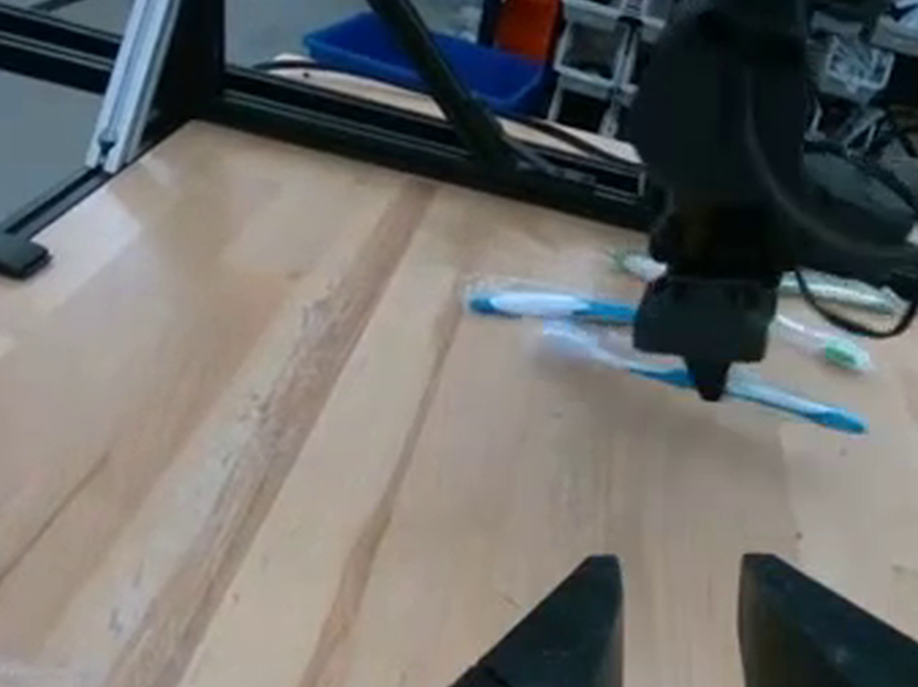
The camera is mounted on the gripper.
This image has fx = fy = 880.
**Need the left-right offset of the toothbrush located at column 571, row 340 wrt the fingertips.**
left by 2.2 cm

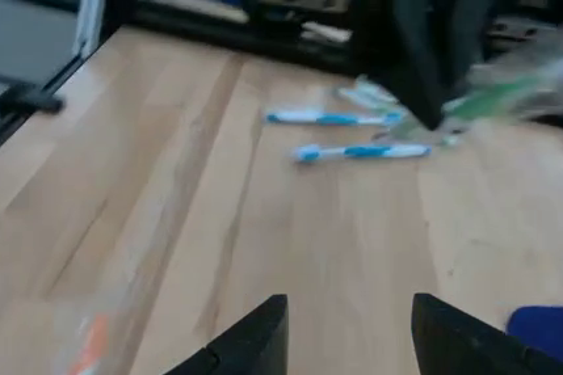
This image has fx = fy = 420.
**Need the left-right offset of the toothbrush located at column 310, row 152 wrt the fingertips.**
left by 0.8 cm

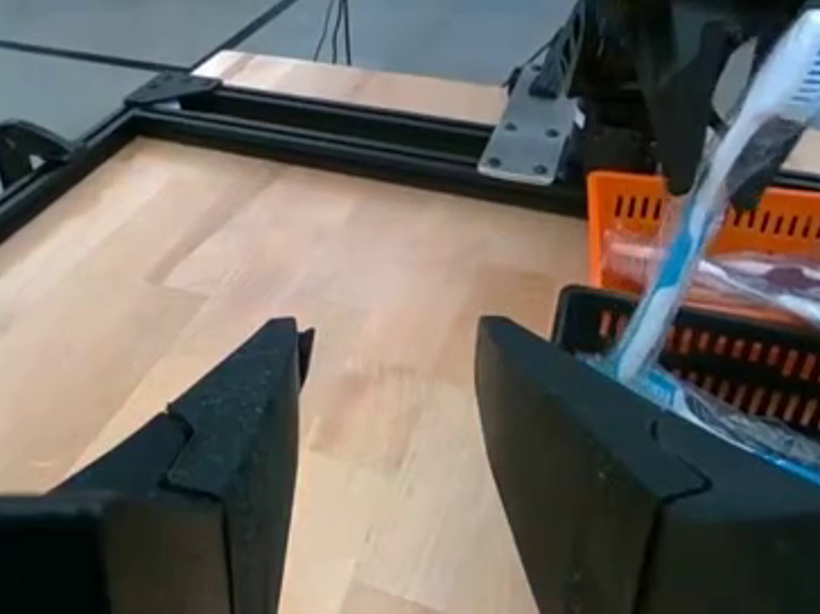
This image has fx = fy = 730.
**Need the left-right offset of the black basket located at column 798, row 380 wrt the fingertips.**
right by 19.5 cm

